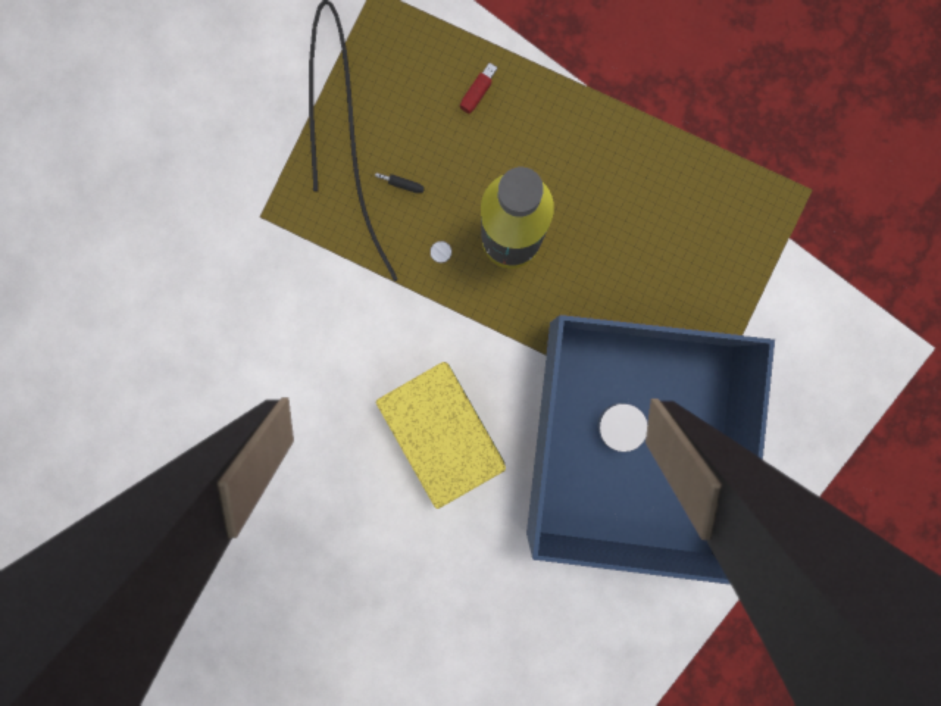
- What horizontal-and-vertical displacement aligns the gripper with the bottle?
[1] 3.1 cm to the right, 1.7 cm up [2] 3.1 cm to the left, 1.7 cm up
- 1
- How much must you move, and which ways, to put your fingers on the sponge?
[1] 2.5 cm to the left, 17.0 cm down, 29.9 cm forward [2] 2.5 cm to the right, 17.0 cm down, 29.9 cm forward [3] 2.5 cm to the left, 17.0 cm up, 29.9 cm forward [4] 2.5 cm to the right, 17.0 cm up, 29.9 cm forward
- 1
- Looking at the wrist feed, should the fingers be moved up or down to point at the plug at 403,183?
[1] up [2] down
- 1
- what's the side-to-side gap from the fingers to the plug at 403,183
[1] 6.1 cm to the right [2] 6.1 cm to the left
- 2
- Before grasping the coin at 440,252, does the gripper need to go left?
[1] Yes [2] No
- 1
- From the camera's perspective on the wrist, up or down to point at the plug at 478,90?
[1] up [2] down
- 1
